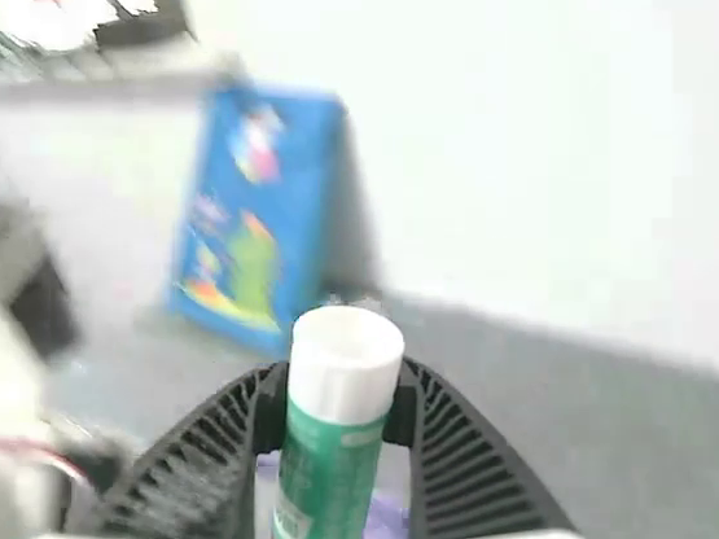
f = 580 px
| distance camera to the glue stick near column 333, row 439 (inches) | 4.2 |
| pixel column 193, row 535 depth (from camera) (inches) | 3.1 |
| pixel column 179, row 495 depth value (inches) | 3.3 |
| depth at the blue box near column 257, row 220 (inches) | 24.7 |
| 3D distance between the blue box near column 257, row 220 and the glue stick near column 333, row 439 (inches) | 21.2 |
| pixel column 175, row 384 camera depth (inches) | 23.7 |
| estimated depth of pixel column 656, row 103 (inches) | 16.4 |
